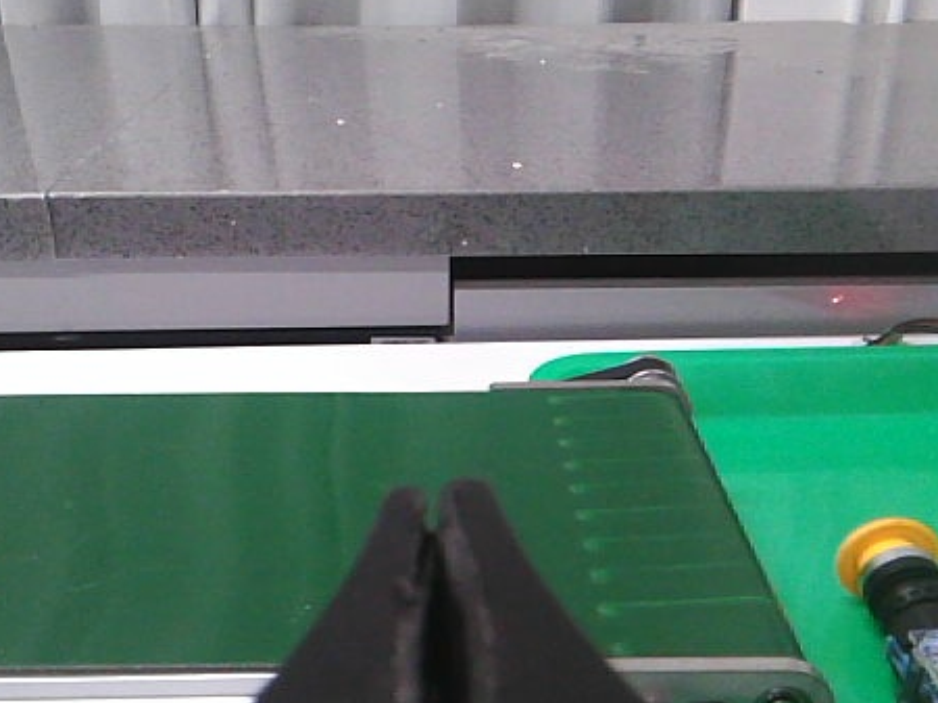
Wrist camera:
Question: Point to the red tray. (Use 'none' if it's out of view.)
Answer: none

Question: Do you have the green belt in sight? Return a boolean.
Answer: true

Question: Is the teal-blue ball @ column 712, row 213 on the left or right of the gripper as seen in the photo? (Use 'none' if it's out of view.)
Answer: none

